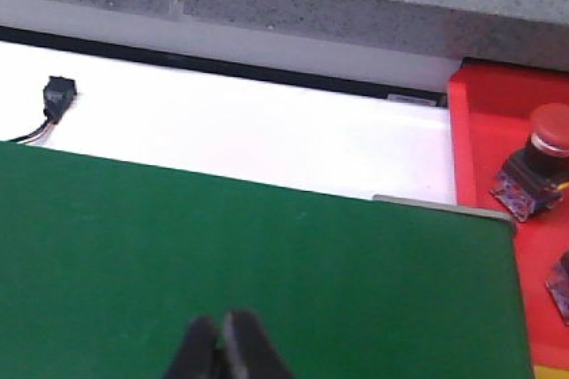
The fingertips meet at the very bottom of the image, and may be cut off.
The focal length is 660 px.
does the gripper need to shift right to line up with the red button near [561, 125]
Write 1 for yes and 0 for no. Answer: 1
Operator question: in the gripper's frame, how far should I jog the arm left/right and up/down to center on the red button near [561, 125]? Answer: Right by 8.0 in, down by 1.5 in.
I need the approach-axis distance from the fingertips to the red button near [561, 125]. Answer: 11.7 in.
